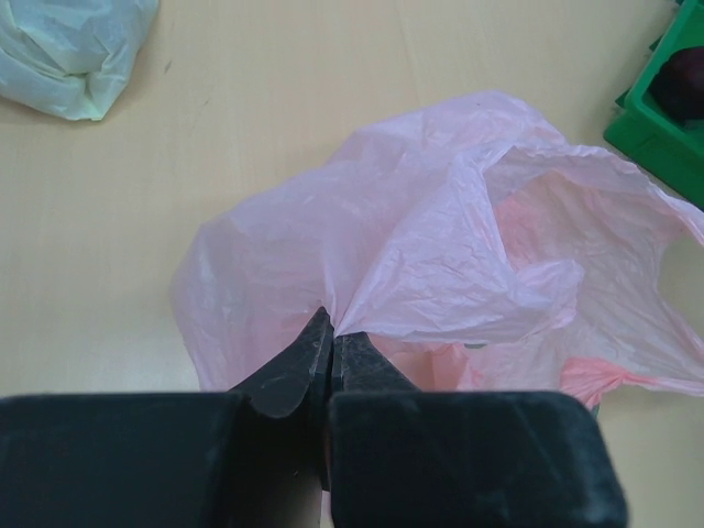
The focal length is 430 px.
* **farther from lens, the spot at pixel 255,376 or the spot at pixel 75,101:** the spot at pixel 75,101
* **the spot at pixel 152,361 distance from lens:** 32.3 cm
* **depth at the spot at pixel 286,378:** 8.5 cm
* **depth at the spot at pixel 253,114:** 41.1 cm
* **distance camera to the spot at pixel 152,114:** 39.1 cm
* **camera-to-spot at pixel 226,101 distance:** 41.1 cm
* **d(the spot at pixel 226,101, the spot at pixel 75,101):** 12.5 cm
